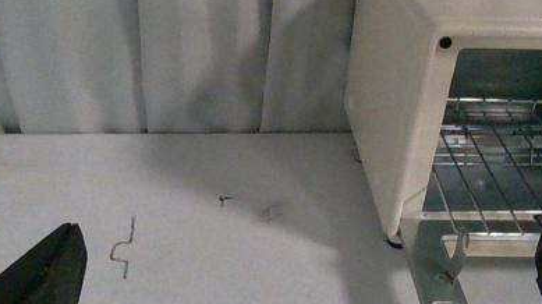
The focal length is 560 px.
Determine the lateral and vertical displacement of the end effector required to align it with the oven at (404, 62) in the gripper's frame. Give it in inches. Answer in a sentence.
The sideways and vertical offset from the gripper's axis to the oven at (404, 62) is 3.8in to the right and 3.5in down.

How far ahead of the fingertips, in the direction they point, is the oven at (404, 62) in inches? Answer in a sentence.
The approach-axis offset between the TCP and the oven at (404, 62) is 10.4in.

